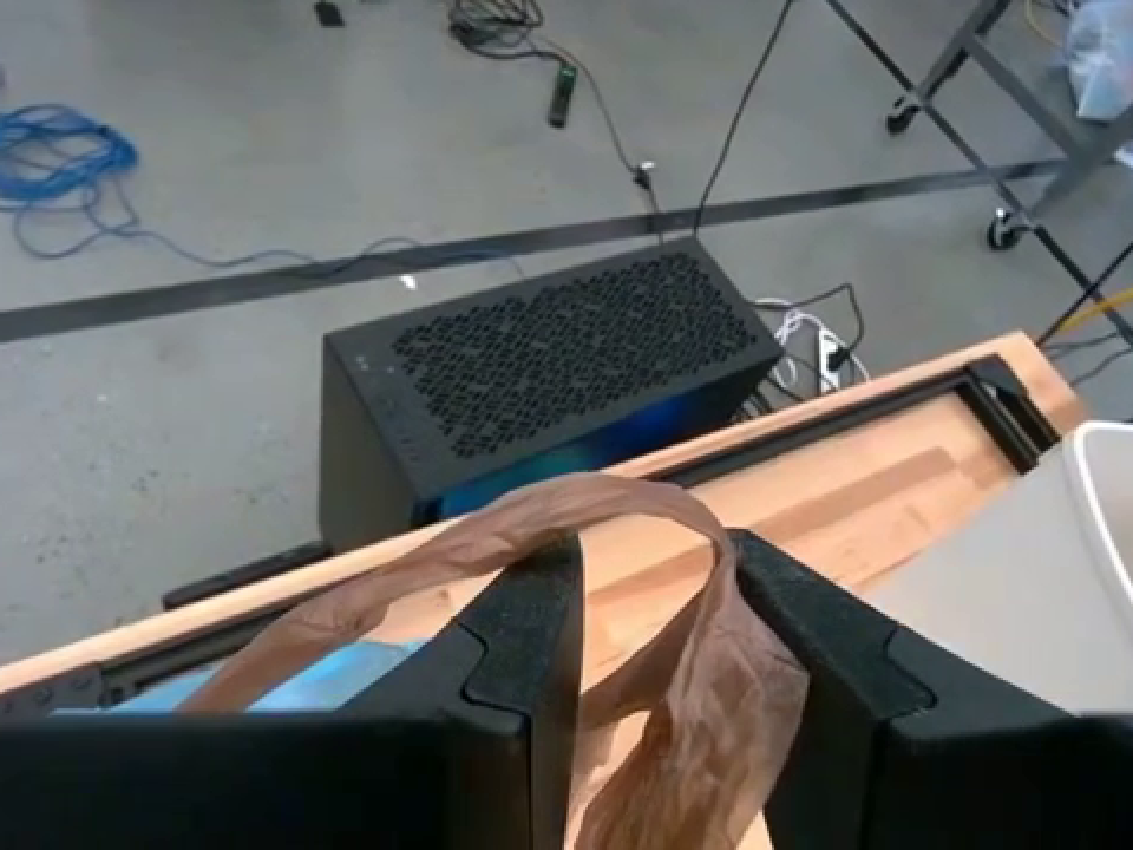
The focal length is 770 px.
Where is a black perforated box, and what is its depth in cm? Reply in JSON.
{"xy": [496, 376], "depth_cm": 94.6}
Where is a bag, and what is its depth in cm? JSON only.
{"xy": [685, 794], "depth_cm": 7.7}
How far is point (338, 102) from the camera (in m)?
2.032
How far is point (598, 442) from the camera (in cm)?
98.1
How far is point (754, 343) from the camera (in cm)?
112.1
